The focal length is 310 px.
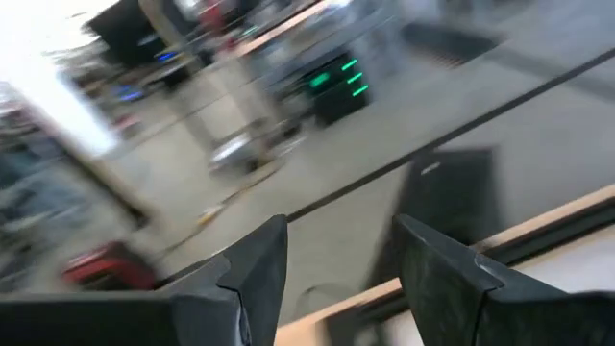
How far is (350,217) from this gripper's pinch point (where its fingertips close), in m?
1.730

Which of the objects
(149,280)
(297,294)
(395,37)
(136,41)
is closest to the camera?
(297,294)

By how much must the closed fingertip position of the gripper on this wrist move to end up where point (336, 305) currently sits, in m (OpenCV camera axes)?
(0.026, 0.159, 0.318)

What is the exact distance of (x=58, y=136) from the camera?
2.686 meters

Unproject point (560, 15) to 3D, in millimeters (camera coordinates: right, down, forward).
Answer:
(1689, -1079, 2079)

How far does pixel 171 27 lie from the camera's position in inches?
99.68

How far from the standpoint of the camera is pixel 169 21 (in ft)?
8.210

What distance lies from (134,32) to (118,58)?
0.859 ft

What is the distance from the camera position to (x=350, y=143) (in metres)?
2.291

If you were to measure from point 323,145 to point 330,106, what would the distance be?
0.480 metres

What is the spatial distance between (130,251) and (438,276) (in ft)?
8.543

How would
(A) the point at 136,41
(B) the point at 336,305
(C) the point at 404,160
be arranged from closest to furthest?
(B) the point at 336,305 < (C) the point at 404,160 < (A) the point at 136,41

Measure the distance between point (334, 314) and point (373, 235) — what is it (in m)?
1.271

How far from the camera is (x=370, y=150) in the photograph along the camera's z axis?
6.880 ft

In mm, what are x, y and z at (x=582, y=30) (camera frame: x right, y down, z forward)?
(1640, -876, 1856)

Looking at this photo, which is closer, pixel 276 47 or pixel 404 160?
pixel 404 160

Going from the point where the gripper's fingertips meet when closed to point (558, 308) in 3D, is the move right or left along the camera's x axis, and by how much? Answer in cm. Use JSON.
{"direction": "right", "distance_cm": 2.4}

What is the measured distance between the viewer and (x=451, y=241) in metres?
0.083

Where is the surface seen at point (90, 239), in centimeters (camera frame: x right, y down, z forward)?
(-219.9, 64.1, 308.3)

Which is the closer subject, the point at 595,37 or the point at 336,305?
the point at 336,305

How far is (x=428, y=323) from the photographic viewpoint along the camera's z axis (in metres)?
0.081

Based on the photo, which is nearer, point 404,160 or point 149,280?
point 404,160

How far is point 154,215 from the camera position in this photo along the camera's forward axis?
9.766 feet

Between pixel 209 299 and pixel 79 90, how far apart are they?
3.616 metres

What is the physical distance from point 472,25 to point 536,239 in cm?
282.0

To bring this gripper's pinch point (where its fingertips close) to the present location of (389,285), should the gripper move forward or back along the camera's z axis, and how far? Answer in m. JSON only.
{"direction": "forward", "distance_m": 0.307}

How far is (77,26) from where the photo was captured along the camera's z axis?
2.635 m
